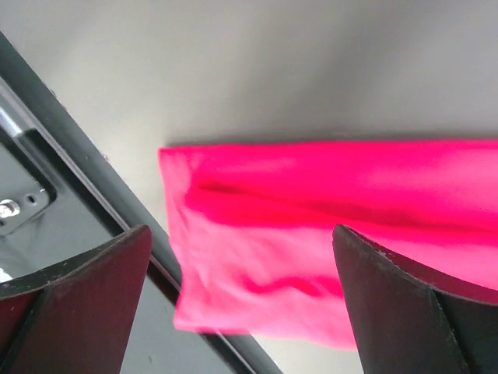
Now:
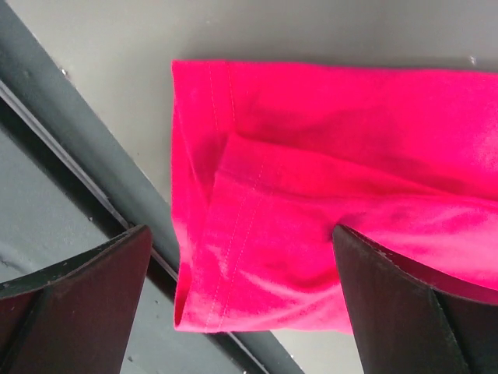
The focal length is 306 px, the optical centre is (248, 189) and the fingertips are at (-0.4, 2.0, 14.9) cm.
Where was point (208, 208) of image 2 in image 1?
[189, 235]
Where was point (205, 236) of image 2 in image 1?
[189, 255]
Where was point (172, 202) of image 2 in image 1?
[169, 233]
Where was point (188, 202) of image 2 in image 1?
[179, 233]
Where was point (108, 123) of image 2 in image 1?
[130, 185]
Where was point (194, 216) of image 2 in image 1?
[183, 243]
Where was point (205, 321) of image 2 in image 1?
[192, 317]
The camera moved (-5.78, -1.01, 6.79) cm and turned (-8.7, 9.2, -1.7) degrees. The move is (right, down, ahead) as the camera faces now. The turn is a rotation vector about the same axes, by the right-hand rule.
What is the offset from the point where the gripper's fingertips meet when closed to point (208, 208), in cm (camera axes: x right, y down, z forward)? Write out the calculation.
In image 1: (189, 235)
Lens distortion: small
With the camera's turn undone = (189, 235) rotated by (8.7, -9.2, 1.7) degrees = (136, 187)
Parallax in x = 136 − 208 = -72 px
Pixels from centre = 136 − 248 = -112 px
Depth = (focal length × move right − pixels from centre × move ahead) ÷ parallax = (306 × (-5.78) − (-112) × 6.79) ÷ (-72) = (-1768.68 − (-760.48)) ÷ (-72) = -1008.2 ÷ (-72) = 14.0 cm
Right of the camera = (x − centre x) × depth ÷ focal length = (208 − 248) × 14.0 ÷ 306 = -1.8 cm
Down from the camera = (y − centre y) × depth ÷ focal length = (208 − 189) × 14.0 ÷ 306 = 0.9 cm
From the fingertips = (right, down, depth) − fingertips = (-1.8, 0.9, 14.0) − (-0.4, 2.0, 14.9) = (-1.4, -1.1, -0.9) cm
Is that point where the fingertips would close? maybe
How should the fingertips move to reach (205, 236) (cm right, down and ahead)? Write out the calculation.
In image 1: (189, 255)
Lens distortion: small
With the camera's turn undone = (189, 255) rotated by (8.7, -9.2, 1.7) degrees = (136, 207)
Parallax in x = 136 − 205 = -69 px
Pixels from centre = 136 − 248 = -112 px
Depth = (focal length × move right − pixels from centre × move ahead) ÷ parallax = (306 × (-5.78) − (-112) × 6.79) ÷ (-69) = (-1768.68 − (-760.48)) ÷ (-69) = -1008.2 ÷ (-69) = 14.6 cm
Right of the camera = (x − centre x) × depth ÷ focal length = (205 − 248) × 14.6 ÷ 306 = -2.1 cm
Down from the camera = (y − centre y) × depth ÷ focal length = (236 − 189) × 14.6 ÷ 306 = 2.2 cm
From the fingertips = (right, down, depth) − fingertips = (-2.1, 2.2, 14.6) − (-0.4, 2.0, 14.9) = (-1.7, 0.2, -0.3) cm
Is that point where the fingertips would close? yes
